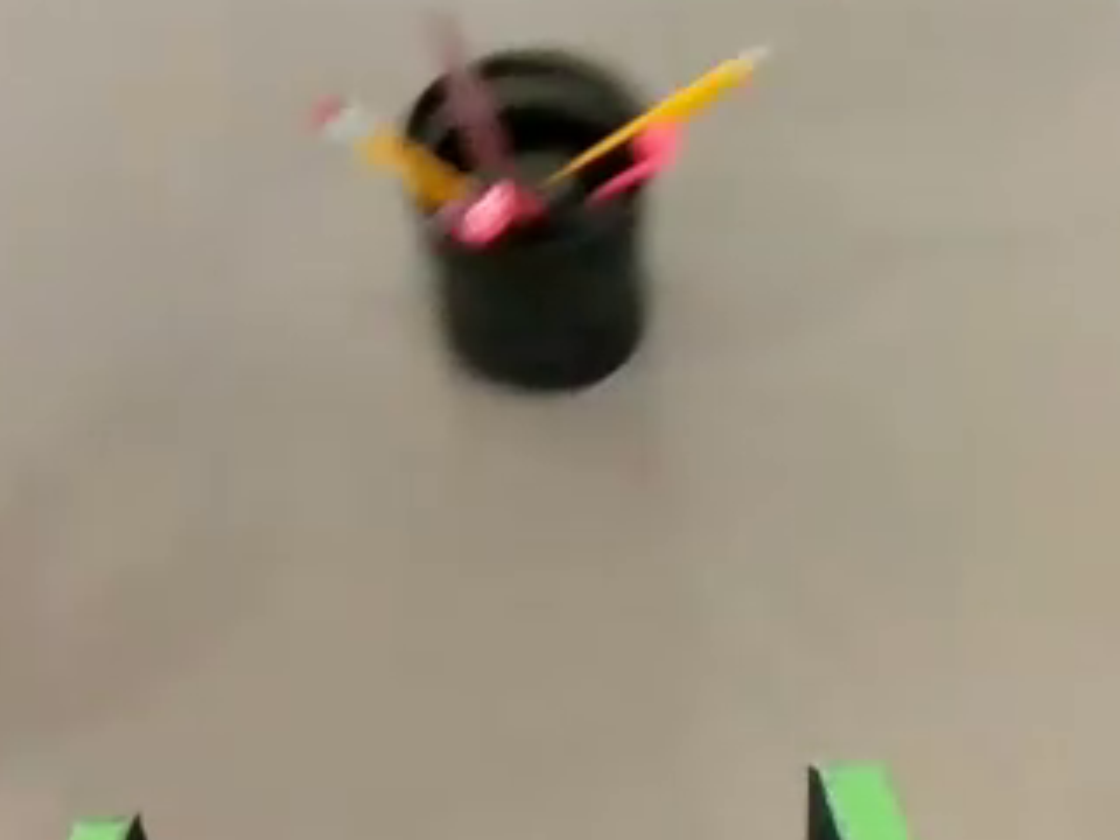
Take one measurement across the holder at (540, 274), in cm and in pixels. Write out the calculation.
Actual span ≈ 12.2 cm
Edges: (528, 390), (537, 50)
Span in the image = √((537 − 528)² + (390 − 50)²) = 340 px
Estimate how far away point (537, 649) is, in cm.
43.2
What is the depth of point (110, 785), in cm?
42.6
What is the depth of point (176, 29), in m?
0.569
